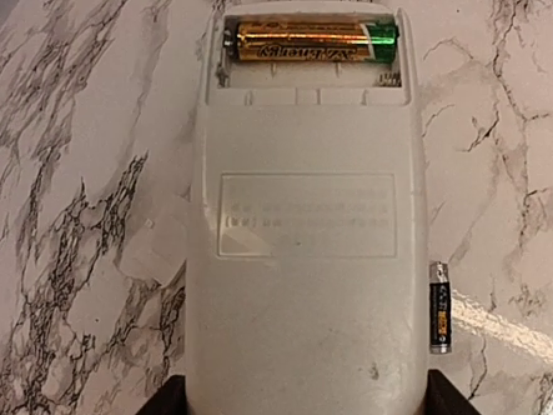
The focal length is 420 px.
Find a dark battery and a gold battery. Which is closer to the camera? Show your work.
Dark battery: at (443, 301), depth ≈ 18.0 cm
Gold battery: at (255, 41), depth ≈ 10.5 cm
Depths: 10.5 < 18.0
Closer: gold battery
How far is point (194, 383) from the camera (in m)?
0.081
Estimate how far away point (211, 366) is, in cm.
8.1
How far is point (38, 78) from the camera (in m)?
0.328
